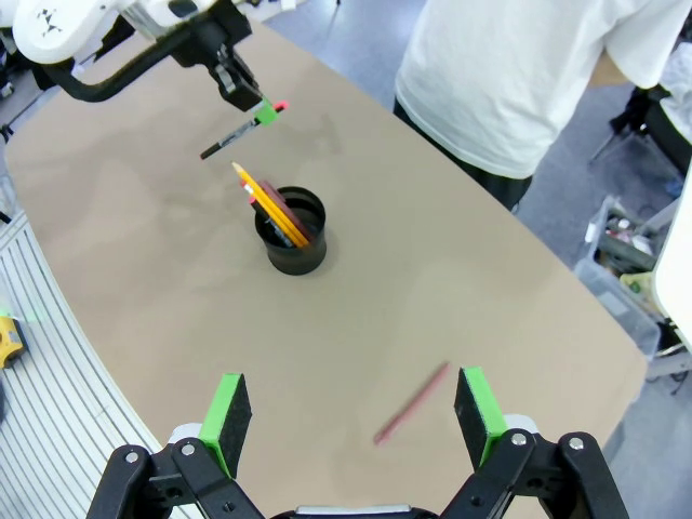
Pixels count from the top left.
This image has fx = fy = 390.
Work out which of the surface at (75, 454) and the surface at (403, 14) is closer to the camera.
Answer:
For the surface at (75, 454) versus the surface at (403, 14), closer to the camera is the surface at (75, 454).
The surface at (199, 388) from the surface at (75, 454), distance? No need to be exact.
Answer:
The surface at (199, 388) and the surface at (75, 454) sit about 0.37m from each other.
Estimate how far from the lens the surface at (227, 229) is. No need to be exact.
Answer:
In this image, the depth of the surface at (227, 229) is roughly 0.55m.
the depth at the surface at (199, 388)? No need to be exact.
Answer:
The camera sees the surface at (199, 388) at a depth of 0.48m.
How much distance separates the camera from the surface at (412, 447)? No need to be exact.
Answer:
The surface at (412, 447) appears at a camera distance of 0.46m.
